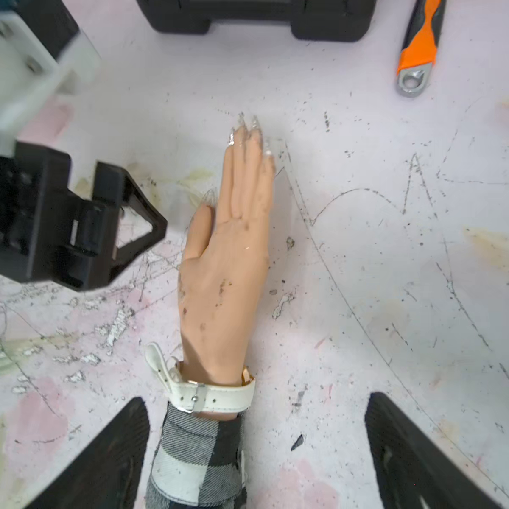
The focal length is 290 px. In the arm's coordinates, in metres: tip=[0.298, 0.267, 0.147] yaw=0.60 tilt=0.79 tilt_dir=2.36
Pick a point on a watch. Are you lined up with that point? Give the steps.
Watch: at (202, 392)
Going straight down, the gripper lands at: (286, 376)
Error right in the image ≈ -0.049 m
Error up in the image ≈ -0.006 m
Image right, in the arm's axes = (cos(yaw), sin(yaw)) = (cos(0.60), sin(0.60)) = (0.825, 0.565)
Image up, in the arm's axes = (-sin(yaw), cos(yaw)) = (-0.565, 0.825)
Move = error right × image right + error up × image up = -0.049 × (0.825, 0.565) + (-0.006) × (-0.565, 0.825) = (-0.037, -0.033) m
New position = tip + move = (0.298, 0.267) + (-0.037, -0.033) = (0.261, 0.234) m
Distance to move = √((-0.037)² + (-0.033)²) = 0.050 m
Lined up (within 0.02 m)? 0.050 ≥ 0.02, so no
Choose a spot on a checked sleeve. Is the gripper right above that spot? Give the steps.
Checked sleeve: at (198, 458)
Going straight down, the gripper lands at: (286, 376)
Error right in the image ≈ -0.051 m
Error up in the image ≈ -0.040 m
Image right, in the arm's axes = (cos(yaw), sin(yaw)) = (cos(0.60), sin(0.60)) = (0.825, 0.565)
Image up, in the arm's axes = (-sin(yaw), cos(yaw)) = (-0.565, 0.825)
Move = error right × image right + error up × image up = -0.051 × (0.825, 0.565) + (-0.040) × (-0.565, 0.825) = (-0.019, -0.062) m
New position = tip + move = (0.298, 0.267) + (-0.019, -0.062) = (0.279, 0.205) m
Distance to move = √((-0.019)² + (-0.062)²) = 0.065 m
Lined up (within 0.02 m)? 0.065 ≥ 0.02, so no
